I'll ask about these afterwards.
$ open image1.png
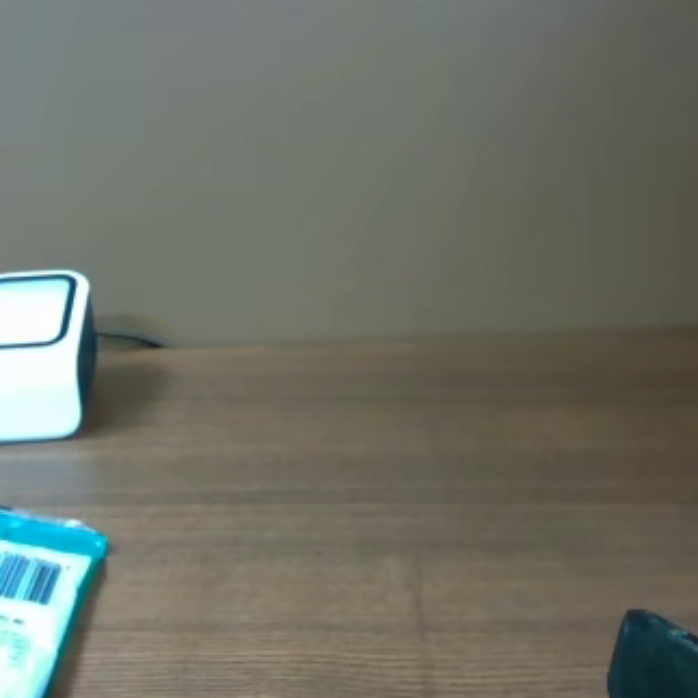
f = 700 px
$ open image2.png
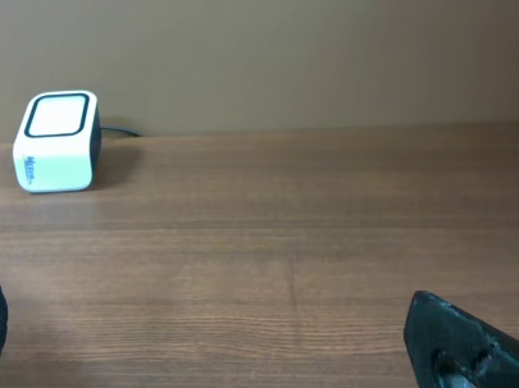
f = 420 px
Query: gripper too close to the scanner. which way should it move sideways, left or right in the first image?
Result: right
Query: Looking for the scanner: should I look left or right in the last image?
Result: left
